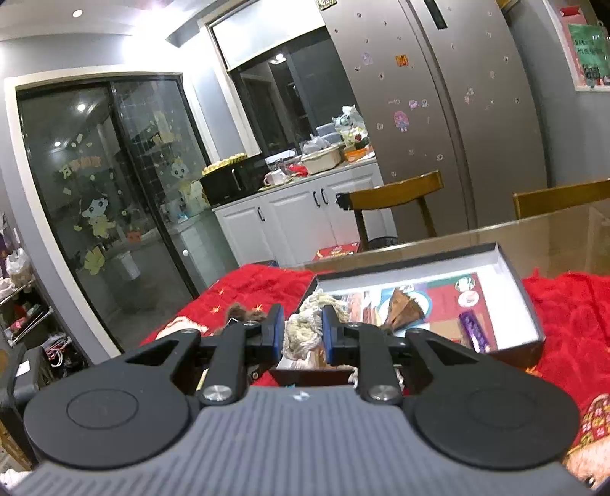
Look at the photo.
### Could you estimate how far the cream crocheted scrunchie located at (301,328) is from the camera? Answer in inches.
approximately 5.3in

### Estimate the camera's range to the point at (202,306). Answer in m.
approximately 0.643m

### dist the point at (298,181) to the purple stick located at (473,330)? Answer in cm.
approximately 173.1cm

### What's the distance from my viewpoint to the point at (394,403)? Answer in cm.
approximately 5.3cm

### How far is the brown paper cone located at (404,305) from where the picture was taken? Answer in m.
approximately 0.340m

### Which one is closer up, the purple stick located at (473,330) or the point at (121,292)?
the purple stick located at (473,330)

